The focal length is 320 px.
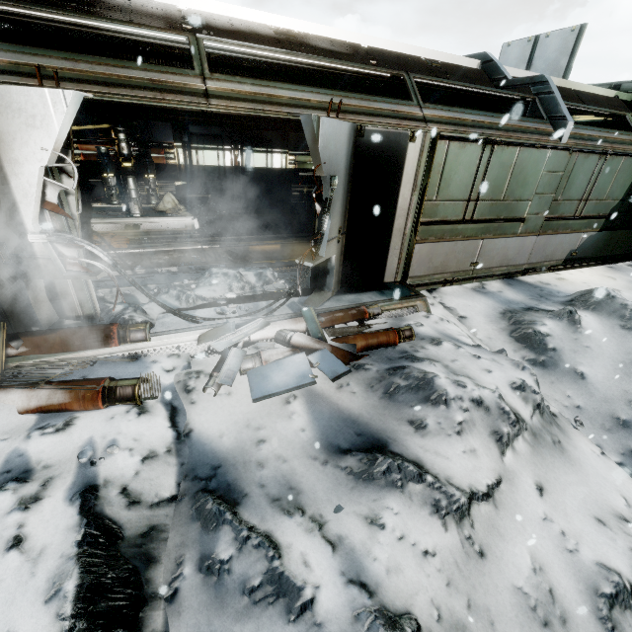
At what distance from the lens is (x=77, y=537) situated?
2105 millimetres

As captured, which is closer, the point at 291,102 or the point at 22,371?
the point at 22,371

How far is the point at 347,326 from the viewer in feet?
17.6

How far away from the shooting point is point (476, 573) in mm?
2576

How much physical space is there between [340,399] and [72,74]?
16.0 ft

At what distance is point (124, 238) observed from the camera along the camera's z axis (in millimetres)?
8992

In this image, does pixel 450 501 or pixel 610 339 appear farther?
pixel 610 339

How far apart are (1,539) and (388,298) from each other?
211 inches

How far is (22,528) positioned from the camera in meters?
2.18

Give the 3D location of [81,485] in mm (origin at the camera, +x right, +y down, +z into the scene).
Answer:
(-1911, 1380, 2574)

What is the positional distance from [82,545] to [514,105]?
1578 centimetres

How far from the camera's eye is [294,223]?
1159 cm

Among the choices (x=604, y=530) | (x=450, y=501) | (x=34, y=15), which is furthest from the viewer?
(x=34, y=15)

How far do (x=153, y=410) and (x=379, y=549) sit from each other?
2.62 meters

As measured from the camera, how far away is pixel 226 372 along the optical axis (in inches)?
151

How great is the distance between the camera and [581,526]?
10.00 feet

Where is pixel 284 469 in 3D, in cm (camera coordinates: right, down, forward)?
(-30, 150, 308)

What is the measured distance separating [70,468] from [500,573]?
12.2 ft

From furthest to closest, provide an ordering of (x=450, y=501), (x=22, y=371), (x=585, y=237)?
(x=585, y=237) → (x=22, y=371) → (x=450, y=501)

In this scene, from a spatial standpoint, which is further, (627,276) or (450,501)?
(627,276)

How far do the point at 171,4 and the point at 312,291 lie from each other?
5.40m

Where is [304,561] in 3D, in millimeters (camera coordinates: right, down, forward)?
(-83, 1791, 2307)

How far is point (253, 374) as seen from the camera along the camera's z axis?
156 inches
